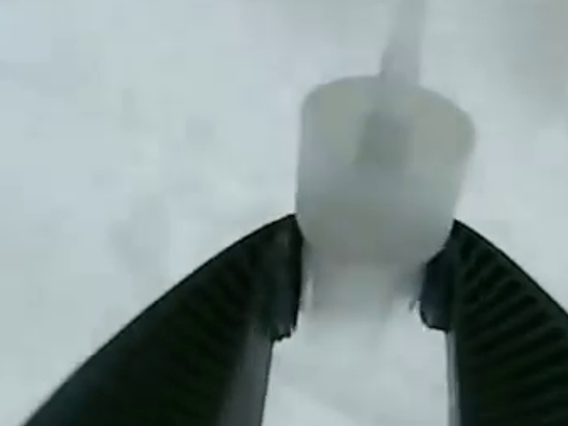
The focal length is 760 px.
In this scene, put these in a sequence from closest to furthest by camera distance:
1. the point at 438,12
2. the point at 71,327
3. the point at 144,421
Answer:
the point at 144,421 < the point at 438,12 < the point at 71,327

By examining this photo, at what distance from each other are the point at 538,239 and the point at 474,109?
0.036m

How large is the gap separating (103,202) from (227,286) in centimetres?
10.8

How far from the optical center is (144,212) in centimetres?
21.3

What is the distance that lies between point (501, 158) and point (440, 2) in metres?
0.039

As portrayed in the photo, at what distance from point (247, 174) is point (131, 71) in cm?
4.0

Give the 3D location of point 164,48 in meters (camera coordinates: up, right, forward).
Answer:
(0.041, -0.030, 0.191)

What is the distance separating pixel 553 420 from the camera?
86mm

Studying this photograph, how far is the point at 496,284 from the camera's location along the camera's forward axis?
0.113 metres

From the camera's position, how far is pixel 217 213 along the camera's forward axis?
206mm

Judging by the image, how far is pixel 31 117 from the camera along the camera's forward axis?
212mm

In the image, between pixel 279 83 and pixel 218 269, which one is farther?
pixel 279 83

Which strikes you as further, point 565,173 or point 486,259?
point 565,173

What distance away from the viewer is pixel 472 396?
91 millimetres

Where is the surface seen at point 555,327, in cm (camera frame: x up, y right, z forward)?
(-1.5, 3.7, 10.2)

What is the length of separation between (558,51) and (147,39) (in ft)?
0.326

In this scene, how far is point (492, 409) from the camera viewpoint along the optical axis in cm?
8.8

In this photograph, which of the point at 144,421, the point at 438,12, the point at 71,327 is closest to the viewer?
the point at 144,421

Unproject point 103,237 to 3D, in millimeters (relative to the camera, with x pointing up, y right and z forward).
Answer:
(-6, -49, 220)

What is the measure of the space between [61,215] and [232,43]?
0.242ft

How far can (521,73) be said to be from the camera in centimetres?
16.4

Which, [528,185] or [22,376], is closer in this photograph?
[528,185]

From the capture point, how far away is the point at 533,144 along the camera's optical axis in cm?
16.9
